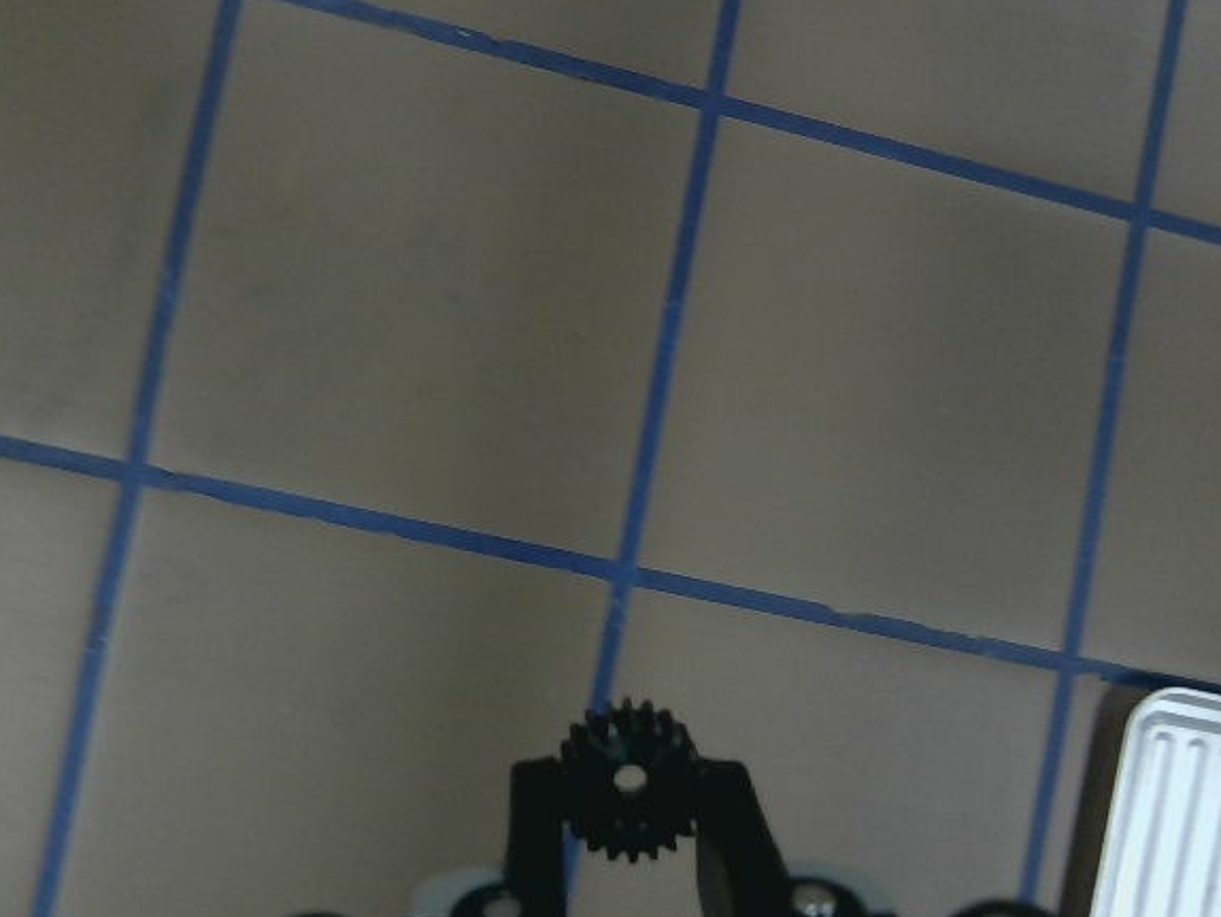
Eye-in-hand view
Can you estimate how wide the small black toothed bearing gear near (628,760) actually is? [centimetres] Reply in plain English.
The real-world width of the small black toothed bearing gear near (628,760) is close to 2.0 centimetres.
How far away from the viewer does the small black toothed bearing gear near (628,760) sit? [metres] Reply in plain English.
The depth of the small black toothed bearing gear near (628,760) is 0.149 metres.
